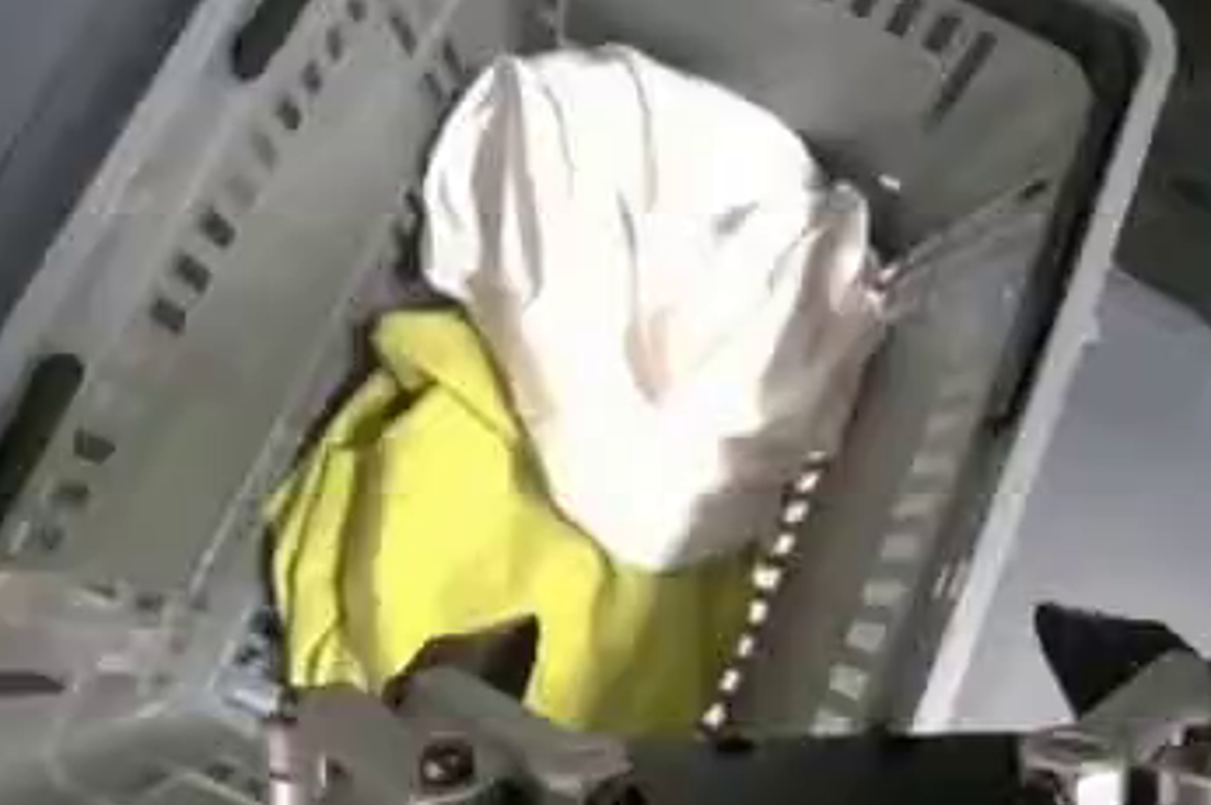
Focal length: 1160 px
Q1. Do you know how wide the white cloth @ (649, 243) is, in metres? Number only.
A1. 0.222

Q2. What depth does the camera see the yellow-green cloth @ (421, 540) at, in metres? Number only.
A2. 0.492

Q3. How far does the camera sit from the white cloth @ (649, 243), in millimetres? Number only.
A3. 501

